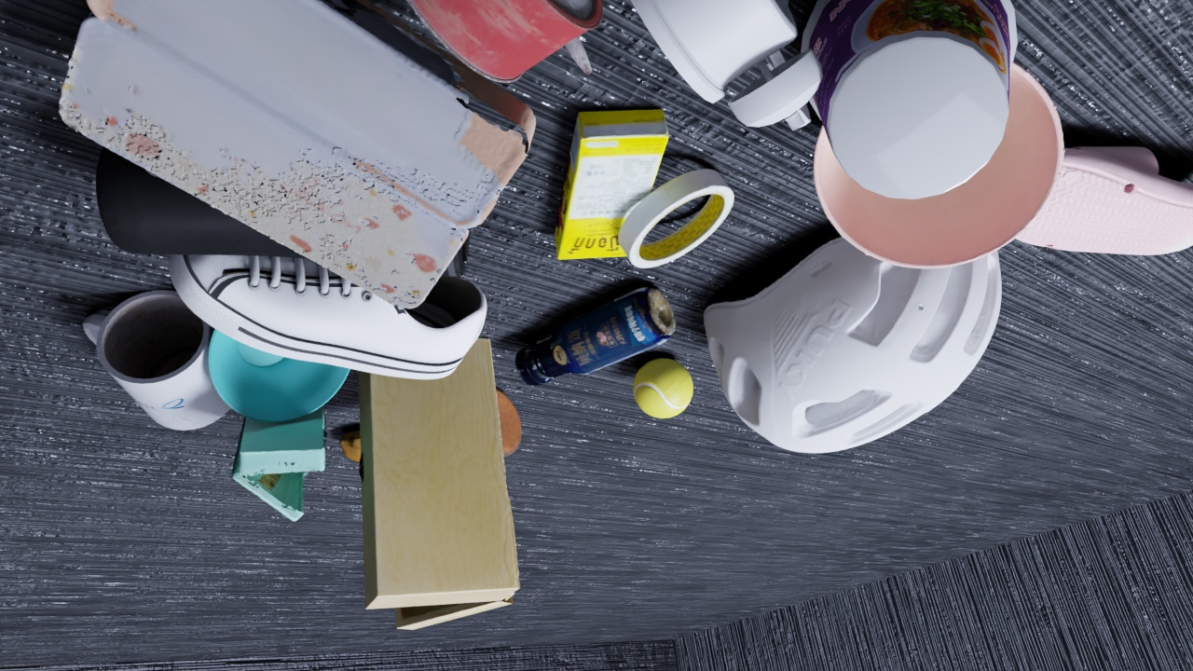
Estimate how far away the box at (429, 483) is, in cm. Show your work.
Opposite edges: (418, 380), (442, 623)
Real size parallel to the image plane ≈ 23.1 cm
Size in the image = √((442 - 418)² + (623 - 380)²) = 244 px
Focal length ≈ 860 px
Distance from the camera = focal length × real size / size in the image = 860 × 23.1 / 244 = 81.4 cm
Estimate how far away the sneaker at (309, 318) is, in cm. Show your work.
Opposite edges: (173, 286), (484, 324)
Real size parallel to the image plane ≈ 23.9 cm
Size in the image = √((484 - 173)² + (324 - 286)²) = 313 px
Distance from the camera = focal length × real size / size in the image = 860 × 23.9 / 313 = 65.7 cm
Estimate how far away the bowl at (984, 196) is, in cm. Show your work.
Opposite edges: (825, 213), (1062, 133)
Real size parallel to the image plane ≈ 16.9 cm
Size in the image = √((1062 - 825)² + (213 - 133)²) = 250 px
Distance from the camera = focal length × real size / size in the image = 860 × 16.9 / 250 = 58.1 cm
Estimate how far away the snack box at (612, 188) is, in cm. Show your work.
Opposite edges: (626, 109), (599, 257)
Real size parallel to the image plane ≈ 11.1 cm
Size in the image = √((626 - 599)² + (257 - 109)²) = 150 px
Distance from the camera = focal length × real size / size in the image = 860 × 11.1 / 150 = 63.6 cm
